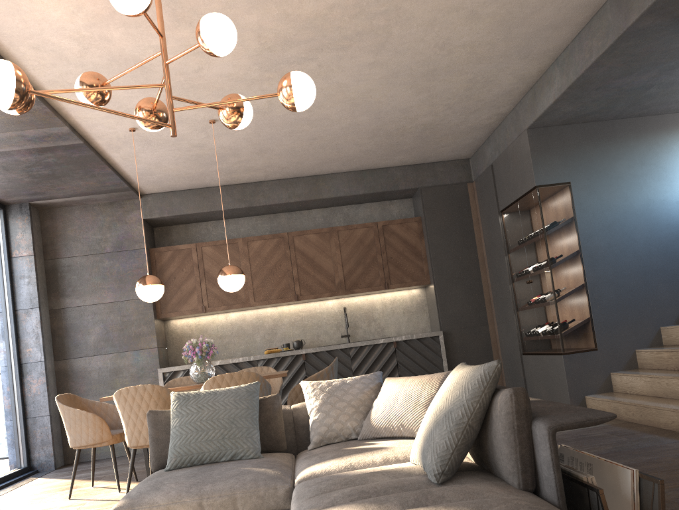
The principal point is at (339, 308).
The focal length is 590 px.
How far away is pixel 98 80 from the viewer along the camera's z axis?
3172 millimetres

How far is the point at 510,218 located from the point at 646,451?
3238mm

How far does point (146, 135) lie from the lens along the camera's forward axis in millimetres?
5328

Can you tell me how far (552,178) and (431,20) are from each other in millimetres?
2243

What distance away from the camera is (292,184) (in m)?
7.19

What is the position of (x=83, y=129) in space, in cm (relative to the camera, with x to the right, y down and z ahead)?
(-220, -154, 504)

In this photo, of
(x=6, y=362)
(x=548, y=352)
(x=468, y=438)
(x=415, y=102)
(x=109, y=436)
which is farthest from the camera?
(x=6, y=362)

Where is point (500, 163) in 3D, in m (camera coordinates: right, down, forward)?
(1.76, -1.59, 6.41)

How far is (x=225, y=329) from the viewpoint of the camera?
7479 mm

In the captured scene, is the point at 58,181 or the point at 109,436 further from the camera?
the point at 58,181

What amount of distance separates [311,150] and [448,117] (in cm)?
147

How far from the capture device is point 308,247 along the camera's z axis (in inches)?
287

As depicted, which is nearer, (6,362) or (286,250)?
(6,362)

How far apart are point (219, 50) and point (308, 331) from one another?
5.06 metres

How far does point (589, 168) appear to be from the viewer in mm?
5653

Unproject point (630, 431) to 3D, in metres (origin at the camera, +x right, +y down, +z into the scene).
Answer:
(2.19, 0.92, 4.40)

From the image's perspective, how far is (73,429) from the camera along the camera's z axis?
185 inches

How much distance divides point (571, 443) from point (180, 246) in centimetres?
498

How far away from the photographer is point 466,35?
4.31 m

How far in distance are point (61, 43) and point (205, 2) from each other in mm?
1004

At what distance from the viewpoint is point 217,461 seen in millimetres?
3146

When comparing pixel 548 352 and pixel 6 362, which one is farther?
pixel 6 362

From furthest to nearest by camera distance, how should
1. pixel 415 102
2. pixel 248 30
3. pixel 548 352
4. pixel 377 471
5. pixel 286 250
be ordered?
pixel 286 250
pixel 548 352
pixel 415 102
pixel 248 30
pixel 377 471
